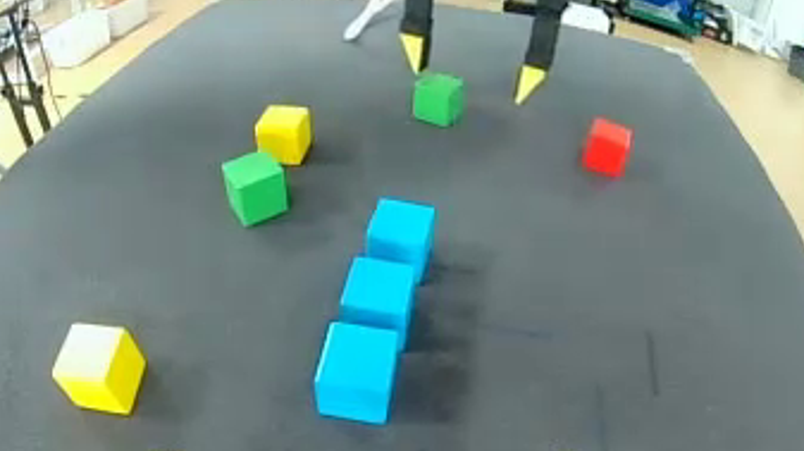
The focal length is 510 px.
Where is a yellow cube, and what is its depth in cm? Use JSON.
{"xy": [99, 366], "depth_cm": 19.1}
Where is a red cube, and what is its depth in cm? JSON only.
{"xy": [609, 144], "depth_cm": 33.0}
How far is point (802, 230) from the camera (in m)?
1.539
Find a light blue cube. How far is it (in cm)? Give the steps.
Location: (359, 359)
Edges: (349, 417), (363, 328)
Apparent span = sqrt((363 - 349)^2 + (417 - 328)^2) = 90 px
True span: about 3.8 cm
Depth = focal length * true span / apparent span = 510 * 3.8 / 90 = 21.5 cm
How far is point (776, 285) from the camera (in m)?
0.277
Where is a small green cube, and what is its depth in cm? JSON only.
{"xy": [440, 91], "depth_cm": 36.1}
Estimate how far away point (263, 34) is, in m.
0.515
